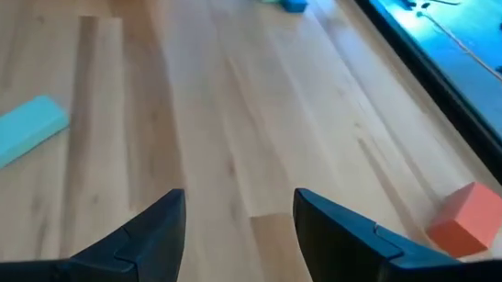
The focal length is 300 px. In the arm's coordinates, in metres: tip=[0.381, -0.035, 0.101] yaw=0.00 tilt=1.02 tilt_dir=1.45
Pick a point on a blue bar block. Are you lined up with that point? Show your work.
Blue bar block: pixel (294, 2)
Going straight down, the gripper lands at: (200, 277)
Error right in the picture ~ 0.115 m
Error up in the picture ~ 0.357 m
Picture right, in the arm's axes = (cos(yaw), sin(yaw)) = (cos(0.00), sin(0.00)) = (1.000, 0.000)
Picture up, in the arm's axes = (-sin(yaw), cos(yaw)) = (0.000, 1.000)
Move = error right * picture right + error up * picture up = 0.115 * (1.000, 0.000) + 0.357 * (0.000, 1.000) = (0.115, 0.357) m
New position = tip + move = (0.381, -0.035) + (0.115, 0.357) = (0.496, 0.322) m
Length of the move = sqrt(0.115**2 + 0.357**2) = 0.375 m
Lined up (within 0.02 m)? 0.375 >= 0.02, so no
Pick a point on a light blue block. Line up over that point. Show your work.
Light blue block: pixel (18, 130)
Going straight down, the gripper lands at: (200, 277)
Error right in the picture ~ -0.139 m
Error up in the picture ~ 0.090 m
Picture right, in the arm's axes = (cos(yaw), sin(yaw)) = (cos(0.00), sin(0.00)) = (1.000, 0.000)
Picture up, in the arm's axes = (-sin(yaw), cos(yaw)) = (0.000, 1.000)
Move = error right * picture right + error up * picture up = -0.139 * (1.000, 0.000) + 0.090 * (0.000, 1.000) = (-0.139, 0.090) m
New position = tip + move = (0.381, -0.035) + (-0.139, 0.090) = (0.242, 0.055) m
Length of the move = sqrt((-0.139)**2 + 0.090**2) = 0.166 m
Lined up already (within 0.02 m)? 0.166 >= 0.02, so no
